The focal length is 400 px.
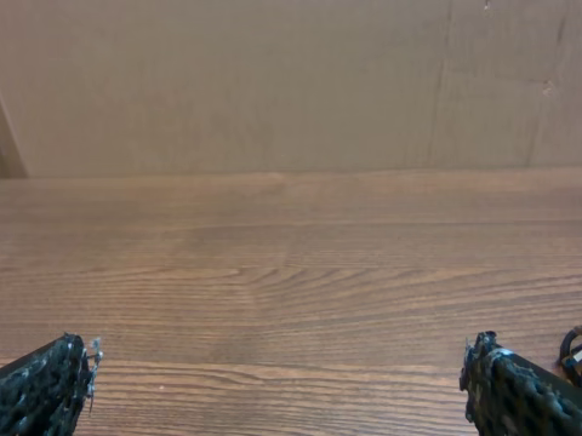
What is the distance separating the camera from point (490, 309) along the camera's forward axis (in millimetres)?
338

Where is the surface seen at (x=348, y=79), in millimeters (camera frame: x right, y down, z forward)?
(80, -194, 553)

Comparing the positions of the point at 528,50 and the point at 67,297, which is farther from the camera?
the point at 528,50

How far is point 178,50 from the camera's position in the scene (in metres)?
0.548

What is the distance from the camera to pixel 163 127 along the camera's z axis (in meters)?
0.602

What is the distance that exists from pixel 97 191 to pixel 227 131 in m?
0.218

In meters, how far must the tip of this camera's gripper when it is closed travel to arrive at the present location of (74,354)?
0.048

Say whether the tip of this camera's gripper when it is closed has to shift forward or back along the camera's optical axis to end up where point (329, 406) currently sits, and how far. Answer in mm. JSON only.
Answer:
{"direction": "forward", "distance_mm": 170}

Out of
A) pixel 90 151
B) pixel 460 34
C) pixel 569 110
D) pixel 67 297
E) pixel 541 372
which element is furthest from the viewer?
pixel 90 151

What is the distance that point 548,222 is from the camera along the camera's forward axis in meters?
0.454

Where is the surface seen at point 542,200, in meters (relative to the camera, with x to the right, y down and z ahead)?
(0.318, -0.022, 0.501)

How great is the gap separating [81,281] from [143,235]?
94 mm

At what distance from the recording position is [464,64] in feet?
1.755

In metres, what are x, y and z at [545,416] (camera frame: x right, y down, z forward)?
(0.046, 0.036, 0.071)

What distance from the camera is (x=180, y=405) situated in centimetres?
27.0

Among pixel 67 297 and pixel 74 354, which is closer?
pixel 74 354

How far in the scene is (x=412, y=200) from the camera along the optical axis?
51.7 centimetres

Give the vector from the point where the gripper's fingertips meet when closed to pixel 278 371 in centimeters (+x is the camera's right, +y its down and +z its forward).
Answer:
(-0.7, 8.0, 19.7)

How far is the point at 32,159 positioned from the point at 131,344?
48.5 cm

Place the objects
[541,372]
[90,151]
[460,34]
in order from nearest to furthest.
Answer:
[541,372]
[460,34]
[90,151]

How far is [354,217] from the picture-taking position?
48.7cm

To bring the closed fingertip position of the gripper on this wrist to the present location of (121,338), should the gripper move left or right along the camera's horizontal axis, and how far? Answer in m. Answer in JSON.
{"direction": "left", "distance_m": 0.140}

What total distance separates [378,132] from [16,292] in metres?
0.496

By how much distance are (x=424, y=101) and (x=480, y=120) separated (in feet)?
0.286

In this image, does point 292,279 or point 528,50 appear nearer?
point 292,279

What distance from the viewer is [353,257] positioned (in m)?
0.413

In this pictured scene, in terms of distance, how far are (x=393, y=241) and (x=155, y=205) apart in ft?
1.052
